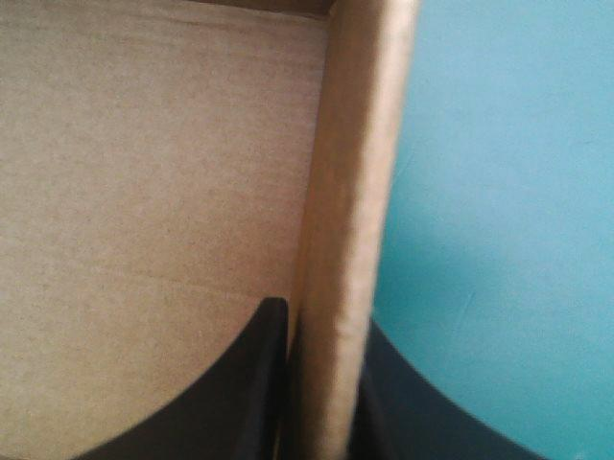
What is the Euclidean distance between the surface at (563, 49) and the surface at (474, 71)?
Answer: 2.7 centimetres
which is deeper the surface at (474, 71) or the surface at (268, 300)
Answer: The surface at (474, 71)
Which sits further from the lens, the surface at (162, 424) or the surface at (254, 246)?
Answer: The surface at (254, 246)
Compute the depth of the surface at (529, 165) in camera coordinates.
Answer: 15.0 centimetres
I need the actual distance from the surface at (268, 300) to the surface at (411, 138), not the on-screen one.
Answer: 7.0 centimetres
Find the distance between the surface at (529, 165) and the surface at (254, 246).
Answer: 9.0 centimetres
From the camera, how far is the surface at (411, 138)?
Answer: 15.0 centimetres
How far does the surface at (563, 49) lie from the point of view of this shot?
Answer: 14.6 centimetres
